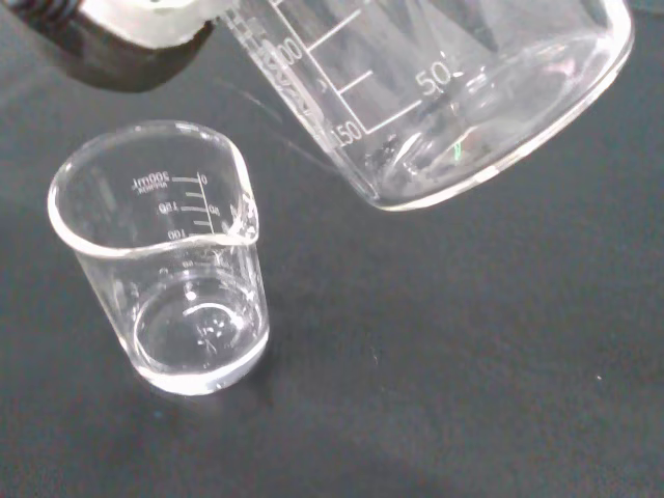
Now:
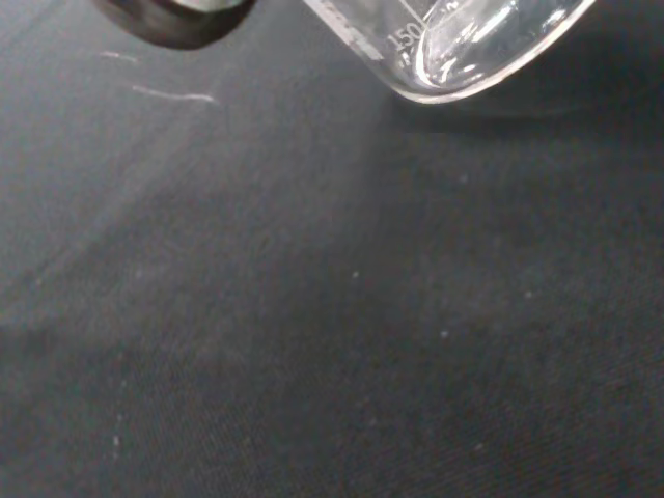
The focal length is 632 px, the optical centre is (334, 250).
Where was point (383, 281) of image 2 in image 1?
[486, 314]
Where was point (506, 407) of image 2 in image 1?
[537, 371]
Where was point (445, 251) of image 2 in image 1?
[511, 309]
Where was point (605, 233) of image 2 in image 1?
[570, 319]
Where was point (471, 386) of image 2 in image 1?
[525, 362]
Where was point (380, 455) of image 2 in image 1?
[494, 378]
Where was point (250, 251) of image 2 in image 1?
[417, 281]
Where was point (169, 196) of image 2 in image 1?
[356, 233]
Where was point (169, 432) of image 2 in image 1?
[401, 354]
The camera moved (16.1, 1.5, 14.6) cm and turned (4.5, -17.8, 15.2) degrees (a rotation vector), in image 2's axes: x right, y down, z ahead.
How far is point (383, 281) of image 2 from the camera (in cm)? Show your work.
In image 1: (486, 314)
Lens distortion: small
With the camera's turn undone = (486, 314) rotated by (-4.5, 17.8, -15.2) degrees = (740, 300)
Parallax in x = 740 - 383 = 357 px
Pixels from centre = 740 - 334 = 406 px
Depth = (focal length * move right - pixels from centre * move ahead) / parallax = (632 * 16.1 - 406 * 14.6) / 357 = (10175.2 - 5927.6) / 357 = 4247.6 / 357 = 11.9 cm
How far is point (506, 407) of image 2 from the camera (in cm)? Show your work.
In image 1: (537, 371)
Lens distortion: small
With the camera's turn undone = (537, 371) rotated by (-4.5, 17.8, -15.2) degrees = (830, 351)
Parallax in x = 830 - 506 = 324 px
Pixels from centre = 830 - 334 = 496 px
Depth = (focal length * move right - pixels from centre * move ahead) / parallax = (632 * 16.1 - 496 * 14.6) / 324 = (10175.2 - 7241.6) / 324 = 2933.6 / 324 = 9.1 cm
